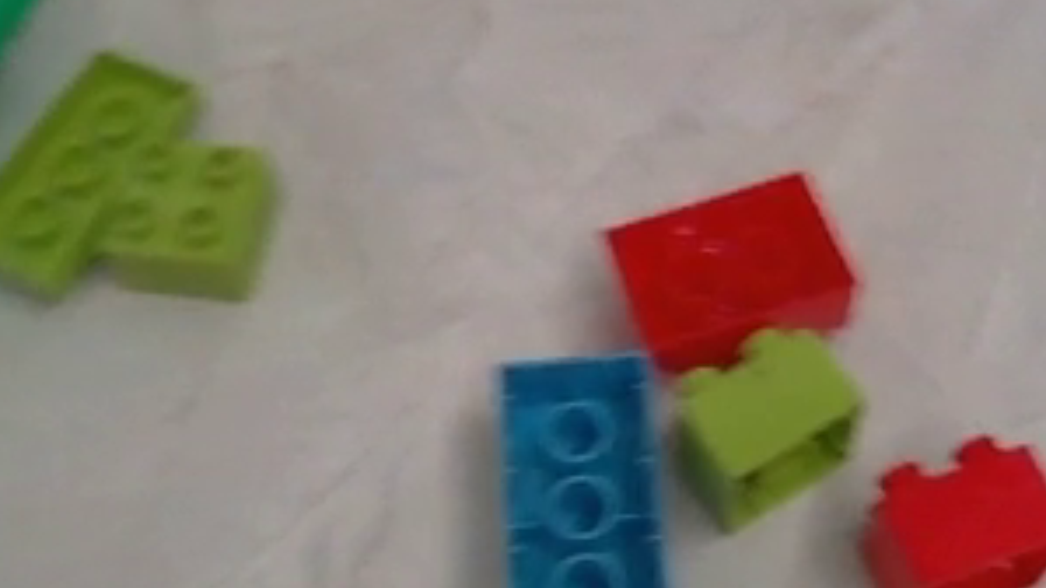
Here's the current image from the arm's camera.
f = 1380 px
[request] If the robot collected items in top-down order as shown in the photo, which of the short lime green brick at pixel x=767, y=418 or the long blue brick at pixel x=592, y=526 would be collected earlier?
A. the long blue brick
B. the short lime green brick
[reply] B
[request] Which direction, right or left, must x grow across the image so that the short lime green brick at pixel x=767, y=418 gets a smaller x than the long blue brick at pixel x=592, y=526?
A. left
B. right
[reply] A
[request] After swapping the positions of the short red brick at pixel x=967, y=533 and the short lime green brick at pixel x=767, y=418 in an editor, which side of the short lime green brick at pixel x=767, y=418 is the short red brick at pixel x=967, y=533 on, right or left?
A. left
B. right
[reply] A
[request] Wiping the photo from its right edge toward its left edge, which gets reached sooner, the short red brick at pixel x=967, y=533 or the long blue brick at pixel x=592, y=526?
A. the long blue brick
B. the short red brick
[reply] B
